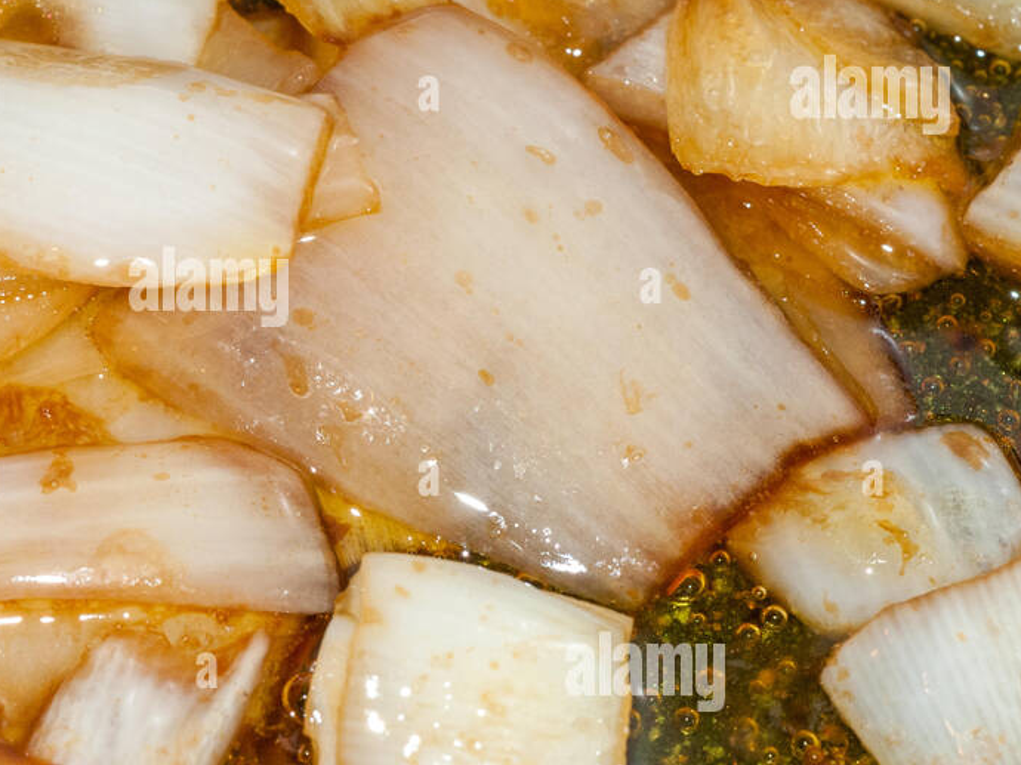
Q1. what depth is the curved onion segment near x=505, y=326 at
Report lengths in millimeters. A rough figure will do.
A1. 137 millimeters.

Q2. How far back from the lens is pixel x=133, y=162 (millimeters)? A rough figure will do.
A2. 134 millimeters.

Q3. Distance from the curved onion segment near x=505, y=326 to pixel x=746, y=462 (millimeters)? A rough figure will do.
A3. 16 millimeters.

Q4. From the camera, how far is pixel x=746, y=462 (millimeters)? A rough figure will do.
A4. 138 millimeters.

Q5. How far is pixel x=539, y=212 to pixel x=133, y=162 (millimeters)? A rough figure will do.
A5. 24 millimeters.

